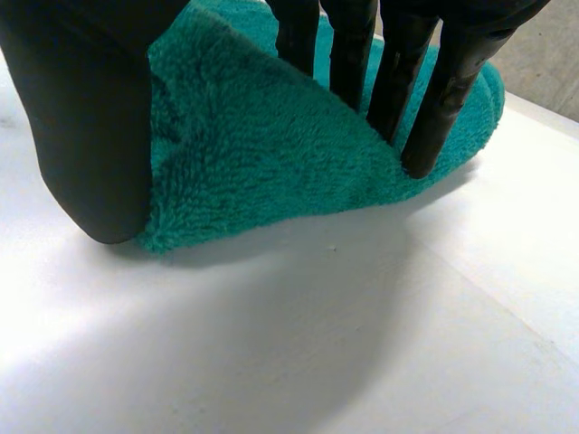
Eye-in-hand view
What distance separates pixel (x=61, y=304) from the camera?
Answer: Judging by eye, pixel (x=61, y=304) is 8.7 centimetres from the camera.
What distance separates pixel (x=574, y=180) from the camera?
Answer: Judging by eye, pixel (x=574, y=180) is 26.9 centimetres from the camera.
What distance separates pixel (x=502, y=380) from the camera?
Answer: Judging by eye, pixel (x=502, y=380) is 10.2 centimetres from the camera.
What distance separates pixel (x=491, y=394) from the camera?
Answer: Judging by eye, pixel (x=491, y=394) is 9.7 centimetres from the camera.
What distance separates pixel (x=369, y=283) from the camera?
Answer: Judging by eye, pixel (x=369, y=283) is 12.0 centimetres from the camera.
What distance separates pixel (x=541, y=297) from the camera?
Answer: Judging by eye, pixel (x=541, y=297) is 13.9 centimetres from the camera.
